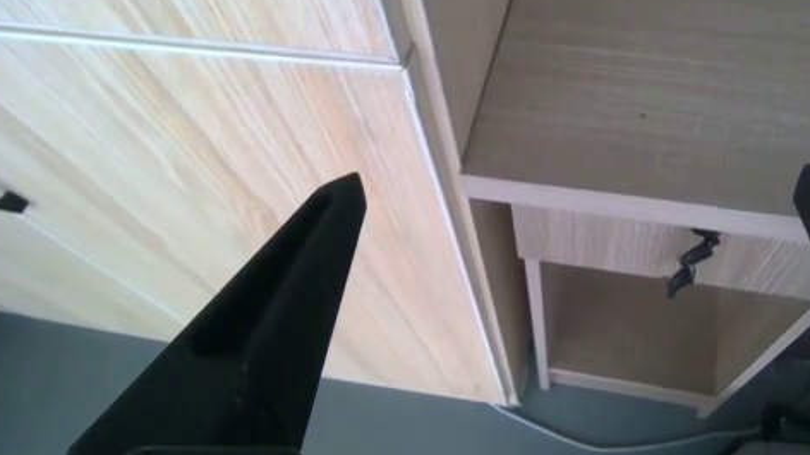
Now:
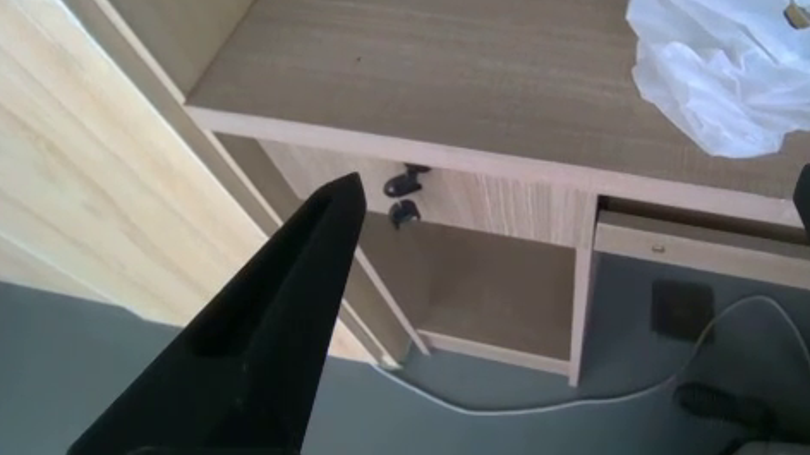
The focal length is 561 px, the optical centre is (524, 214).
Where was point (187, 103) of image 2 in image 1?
[463, 172]
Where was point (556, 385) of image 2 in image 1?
[686, 418]
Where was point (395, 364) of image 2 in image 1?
[516, 402]
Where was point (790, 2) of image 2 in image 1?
out of view
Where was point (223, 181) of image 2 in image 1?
[462, 248]
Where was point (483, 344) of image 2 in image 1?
[618, 380]
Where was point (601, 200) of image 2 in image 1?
out of view
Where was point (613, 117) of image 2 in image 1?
out of view
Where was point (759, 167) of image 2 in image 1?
out of view
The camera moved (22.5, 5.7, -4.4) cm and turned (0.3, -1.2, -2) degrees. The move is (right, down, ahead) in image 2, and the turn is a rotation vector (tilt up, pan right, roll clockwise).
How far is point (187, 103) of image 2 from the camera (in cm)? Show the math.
Same point in image 1: (463, 172)
Lens distortion: small
Without the rotation = (463, 172) rotated by (-0.3, 1.2, 2) degrees = (476, 173)
Parallax in x = 476 − 187 = 289 px
Pixels from centre = 476 − 524 = -48 px
Depth = (focal length × move right − pixels from centre × move ahead) ÷ parallax = (561 × 22.5 − (-48) × (-4.4)) ÷ 289 = (12622.5 − 211.2) ÷ 289 = 12411.3 ÷ 289 = 42.9 cm
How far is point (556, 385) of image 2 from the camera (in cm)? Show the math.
Same point in image 1: (686, 418)
Lens distortion: small
Without the rotation = (686, 418) rotated by (-0.3, 1.2, 2) degrees = (692, 428)
Parallax in x = 692 − 556 = 136 px
Pixels from centre = 692 − 524 = 168 px
Depth = (focal length × move right − pixels from centre × move ahead) ÷ parallax = (561 × 22.5 − 168 × (-4.4)) ÷ 136 = (12622.5 − (-739.2)) ÷ 136 = 13361.7 ÷ 136 = 98.2 cm
